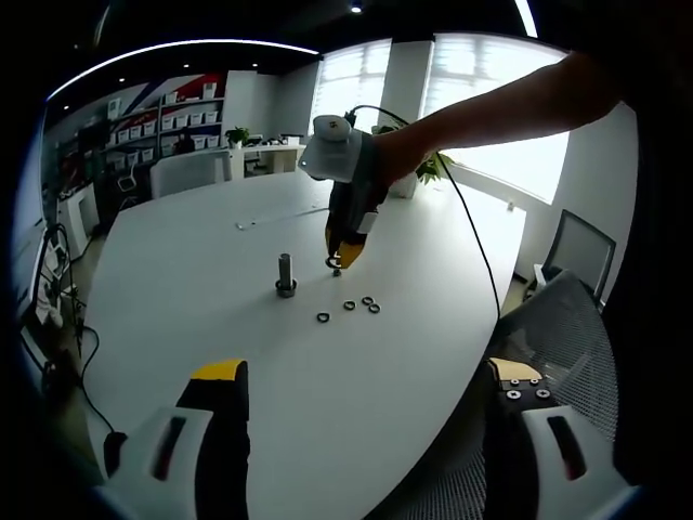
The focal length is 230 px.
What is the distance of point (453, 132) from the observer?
0.230 metres

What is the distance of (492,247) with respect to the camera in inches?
26.42

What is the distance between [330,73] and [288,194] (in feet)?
13.283

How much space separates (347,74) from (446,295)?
4.235 metres

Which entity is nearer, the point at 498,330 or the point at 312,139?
the point at 312,139

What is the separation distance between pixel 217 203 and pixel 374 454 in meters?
0.842

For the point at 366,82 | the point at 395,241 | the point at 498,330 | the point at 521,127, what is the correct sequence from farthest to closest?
1. the point at 366,82
2. the point at 395,241
3. the point at 498,330
4. the point at 521,127

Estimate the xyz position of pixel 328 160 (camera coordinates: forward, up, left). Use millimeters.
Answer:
(222, 110, 33)

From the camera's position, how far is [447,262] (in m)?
0.529

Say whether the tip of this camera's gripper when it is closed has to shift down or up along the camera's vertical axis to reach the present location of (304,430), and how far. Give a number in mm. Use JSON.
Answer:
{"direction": "down", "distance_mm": 110}

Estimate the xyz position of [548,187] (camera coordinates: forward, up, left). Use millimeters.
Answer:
(1724, 818, -1994)

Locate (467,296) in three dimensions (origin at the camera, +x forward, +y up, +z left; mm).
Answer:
(423, -63, -214)

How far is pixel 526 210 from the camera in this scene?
76.22 inches

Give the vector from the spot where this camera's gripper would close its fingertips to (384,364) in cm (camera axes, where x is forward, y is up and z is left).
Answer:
(15.7, -6.8, -2.8)

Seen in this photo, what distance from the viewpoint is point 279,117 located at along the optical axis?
14.061ft

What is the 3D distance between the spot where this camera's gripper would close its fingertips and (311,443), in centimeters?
14.1

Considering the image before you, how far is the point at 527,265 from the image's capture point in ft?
6.782

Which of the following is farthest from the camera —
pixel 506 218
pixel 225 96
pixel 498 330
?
pixel 225 96

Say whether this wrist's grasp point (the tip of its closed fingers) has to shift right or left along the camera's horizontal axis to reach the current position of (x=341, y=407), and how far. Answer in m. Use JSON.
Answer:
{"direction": "left", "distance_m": 0.024}

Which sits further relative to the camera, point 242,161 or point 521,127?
point 242,161

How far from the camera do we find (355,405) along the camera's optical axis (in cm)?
21.9

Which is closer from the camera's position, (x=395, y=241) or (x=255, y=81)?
(x=395, y=241)

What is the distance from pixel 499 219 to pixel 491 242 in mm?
458

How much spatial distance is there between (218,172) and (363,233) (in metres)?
1.004

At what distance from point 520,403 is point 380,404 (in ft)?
0.648

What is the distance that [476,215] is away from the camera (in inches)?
39.43

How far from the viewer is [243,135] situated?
2.459 metres
